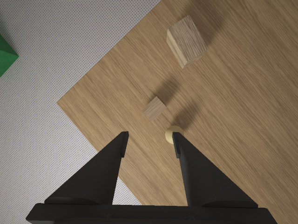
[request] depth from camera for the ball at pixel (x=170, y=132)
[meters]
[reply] roughly 0.253 meters
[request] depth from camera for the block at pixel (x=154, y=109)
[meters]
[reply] roughly 0.256 meters
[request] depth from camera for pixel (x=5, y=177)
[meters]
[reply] roughly 1.147 meters
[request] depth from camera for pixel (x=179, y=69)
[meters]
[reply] roughly 0.277 meters
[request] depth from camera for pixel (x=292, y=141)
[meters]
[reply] roughly 0.267 meters
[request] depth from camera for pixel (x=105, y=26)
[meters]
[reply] roughly 0.943 meters
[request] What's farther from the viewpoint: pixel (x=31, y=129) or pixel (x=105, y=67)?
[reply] pixel (x=31, y=129)
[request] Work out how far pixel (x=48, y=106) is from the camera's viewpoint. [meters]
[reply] roughly 1.044 meters
